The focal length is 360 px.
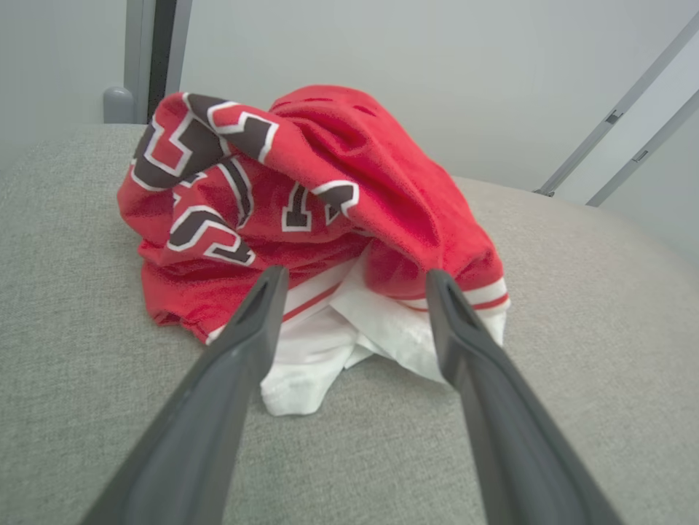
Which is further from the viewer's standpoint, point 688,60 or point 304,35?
point 688,60

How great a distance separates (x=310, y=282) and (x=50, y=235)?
145 mm

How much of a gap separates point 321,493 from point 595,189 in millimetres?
1142

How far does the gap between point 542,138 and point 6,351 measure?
1114 millimetres

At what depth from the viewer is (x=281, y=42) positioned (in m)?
0.54

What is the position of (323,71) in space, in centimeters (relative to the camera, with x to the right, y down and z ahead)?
(-4.4, -32.2, 59.9)

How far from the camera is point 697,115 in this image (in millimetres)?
752

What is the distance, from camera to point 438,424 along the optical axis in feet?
0.56

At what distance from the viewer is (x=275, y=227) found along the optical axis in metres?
0.15

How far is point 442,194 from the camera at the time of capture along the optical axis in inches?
5.10

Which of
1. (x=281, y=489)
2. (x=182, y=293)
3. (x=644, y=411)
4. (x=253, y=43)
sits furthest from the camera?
(x=253, y=43)

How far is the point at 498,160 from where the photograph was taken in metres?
0.95

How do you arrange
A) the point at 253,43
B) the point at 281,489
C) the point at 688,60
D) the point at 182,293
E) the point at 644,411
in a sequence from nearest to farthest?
1. the point at 281,489
2. the point at 182,293
3. the point at 644,411
4. the point at 253,43
5. the point at 688,60

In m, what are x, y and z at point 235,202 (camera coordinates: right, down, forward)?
(-0.047, -0.025, 0.149)

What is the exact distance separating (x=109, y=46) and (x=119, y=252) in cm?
44.1

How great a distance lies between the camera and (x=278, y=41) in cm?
53.8

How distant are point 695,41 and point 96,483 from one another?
1.21 metres

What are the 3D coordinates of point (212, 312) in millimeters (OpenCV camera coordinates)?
(-61, 22, 160)

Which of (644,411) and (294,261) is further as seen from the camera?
(644,411)

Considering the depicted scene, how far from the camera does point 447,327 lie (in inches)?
3.12

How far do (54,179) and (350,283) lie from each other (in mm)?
205

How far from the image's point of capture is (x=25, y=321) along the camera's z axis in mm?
156
